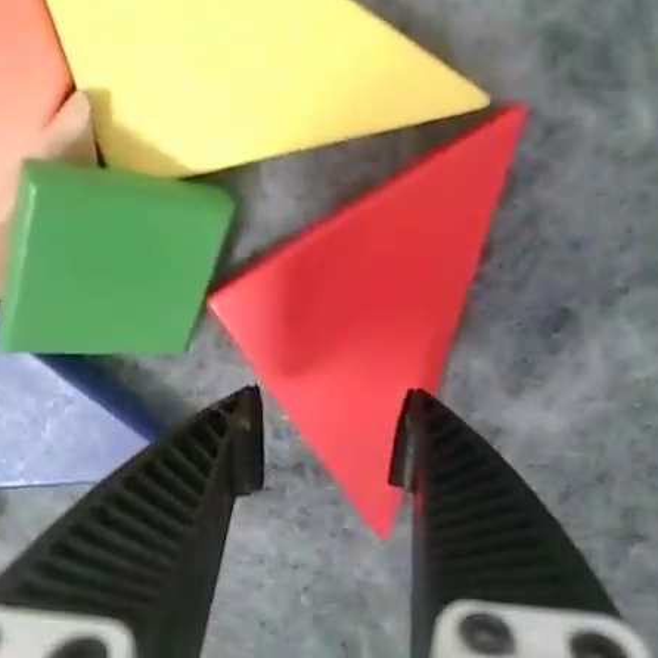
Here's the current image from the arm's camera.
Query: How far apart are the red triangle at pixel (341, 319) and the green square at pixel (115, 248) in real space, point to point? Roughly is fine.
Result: 4 centimeters
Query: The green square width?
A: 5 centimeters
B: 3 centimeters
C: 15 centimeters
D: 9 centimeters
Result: B
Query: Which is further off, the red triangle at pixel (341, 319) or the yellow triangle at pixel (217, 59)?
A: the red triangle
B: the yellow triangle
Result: A
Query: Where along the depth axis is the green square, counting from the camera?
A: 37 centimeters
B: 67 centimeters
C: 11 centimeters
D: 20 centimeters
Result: C
